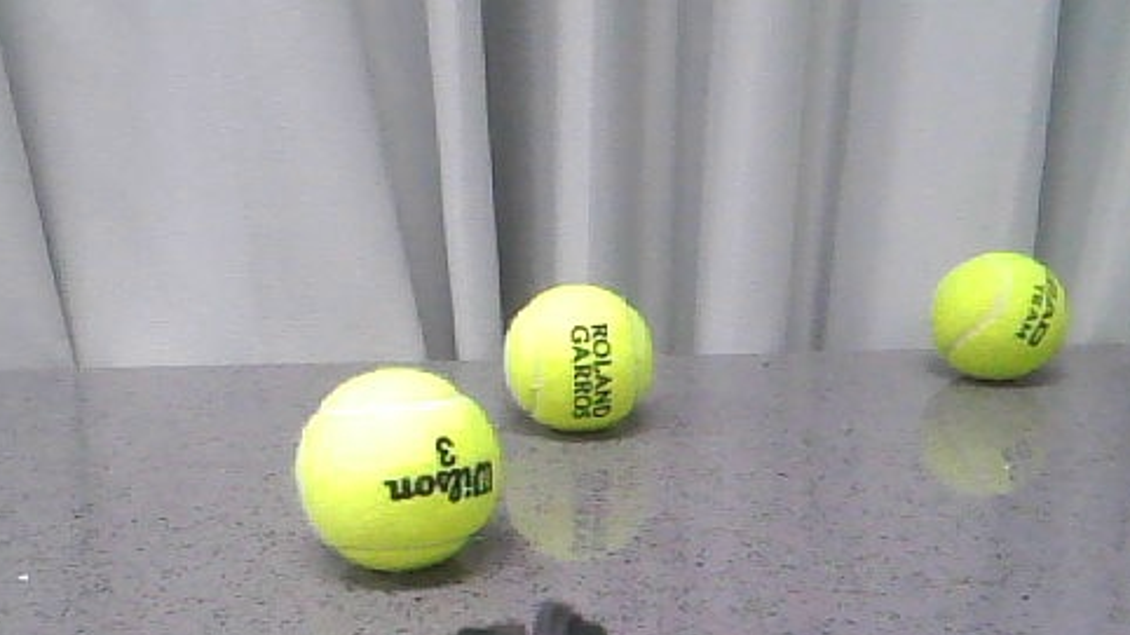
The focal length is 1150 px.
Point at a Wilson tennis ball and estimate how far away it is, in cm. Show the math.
Location: (399, 467)
Edges: (298, 494), (501, 443)
Span in the image = √((501 - 298)² + (494 - 443)²) = 209 px
Physical span ≈ 6.8 cm
Depth = focal length × physical span / span in the image = 1150 × 6.8 / 209 = 37.4 cm
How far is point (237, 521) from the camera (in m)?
0.438
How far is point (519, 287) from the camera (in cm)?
66.0
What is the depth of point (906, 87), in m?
0.616
